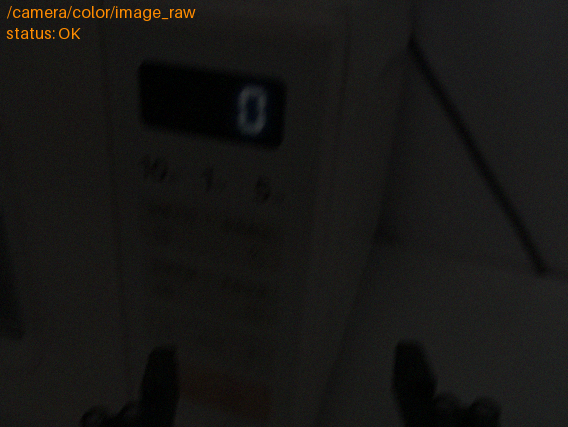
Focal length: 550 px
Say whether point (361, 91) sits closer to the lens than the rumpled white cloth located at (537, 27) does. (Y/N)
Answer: Y.
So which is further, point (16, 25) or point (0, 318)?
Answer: point (0, 318)
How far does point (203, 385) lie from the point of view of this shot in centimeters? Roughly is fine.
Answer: 25
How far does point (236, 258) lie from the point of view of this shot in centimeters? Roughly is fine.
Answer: 21
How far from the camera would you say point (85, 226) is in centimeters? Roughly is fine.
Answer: 22
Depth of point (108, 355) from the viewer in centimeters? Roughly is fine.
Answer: 26
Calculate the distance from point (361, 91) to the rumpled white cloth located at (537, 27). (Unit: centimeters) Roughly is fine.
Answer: 26
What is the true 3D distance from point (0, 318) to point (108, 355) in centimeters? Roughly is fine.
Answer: 7
